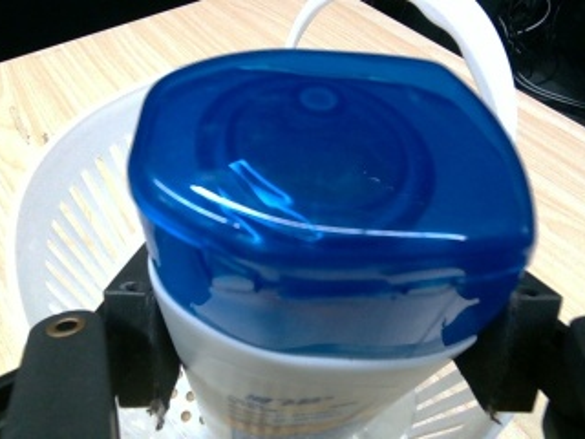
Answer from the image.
Please tell me the depth of the surface at x=121, y=284 as seen from the camera. (in mm) Reply in plain English. -> Maybe 73 mm.
I'm trying to tell which is farther from the camera, the surface at x=562, y=171 or the surface at x=37, y=302. Reply in plain English. -> The surface at x=562, y=171 is more distant.
Depth reading at the surface at x=141, y=26, in mm? Reply in plain English. -> Maybe 363 mm.
Please identify which of the surface at x=540, y=30 and the surface at x=108, y=19 is nearest the camera. Reply in plain English. -> That would be the surface at x=108, y=19.
Not the pixel distance, the real one: how far is the surface at x=540, y=30 from the surface at x=562, y=171, in mm? Reply in plain English. -> Roughly 1349 mm in a straight line.
